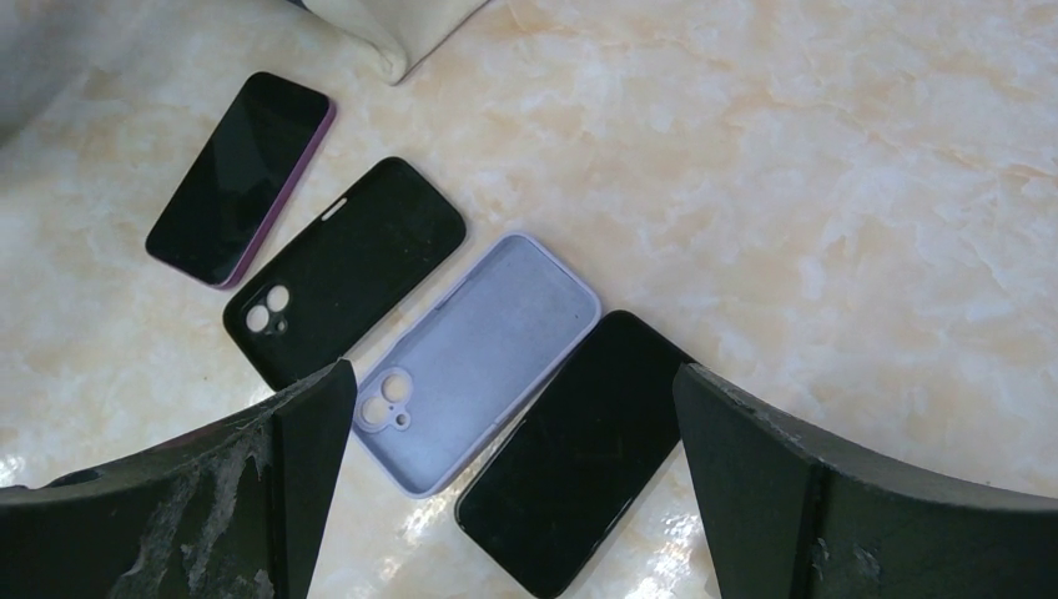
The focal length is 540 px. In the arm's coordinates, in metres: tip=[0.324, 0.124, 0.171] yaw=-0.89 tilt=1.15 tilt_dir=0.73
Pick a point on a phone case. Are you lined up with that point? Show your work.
Phone case: at (479, 352)
Going straight down, the gripper lands at: (553, 417)
Error right in the image ≈ -0.042 m
Error up in the image ≈ 0.038 m
Image right, in the arm's axes = (cos(yaw), sin(yaw)) = (cos(-0.89), sin(-0.89)) = (0.629, -0.777)
Image up, in the arm's axes = (-sin(yaw), cos(yaw)) = (0.777, 0.629)
Move = error right * image right + error up * image up = -0.042 * (0.629, -0.777) + 0.038 * (0.777, 0.629) = (0.003, 0.057) m
New position = tip + move = (0.324, 0.124) + (0.003, 0.057) = (0.327, 0.181) m
Distance to move = sqrt(0.003^2 + 0.057^2) = 0.057 m
Lined up (within 0.02 m)? 0.057 >= 0.02, so no
